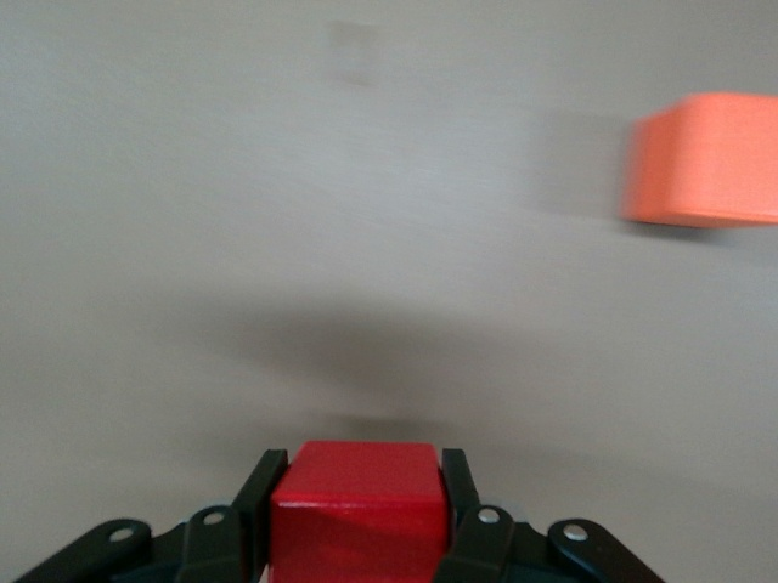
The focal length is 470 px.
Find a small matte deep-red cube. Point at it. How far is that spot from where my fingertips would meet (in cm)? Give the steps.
Where the fingertips would meet: at (363, 474), depth ≈ 16.4 cm
Small matte deep-red cube: at (354, 510), depth ≈ 12.4 cm
Forward = object depth − fingertip depth = 12.4 − 16.4 = -4.0 cm
Right of the fingertips ≈ 0.0 cm
Down from the fingertips ≈ -0.6 cm
Straight-line distance = √(forward² + right² + down²) = √((-4.0)² + 0.0² + (-0.6)²) = 4.0 cm
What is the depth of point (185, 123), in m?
0.219
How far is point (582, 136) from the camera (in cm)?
22.3
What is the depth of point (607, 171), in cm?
22.5
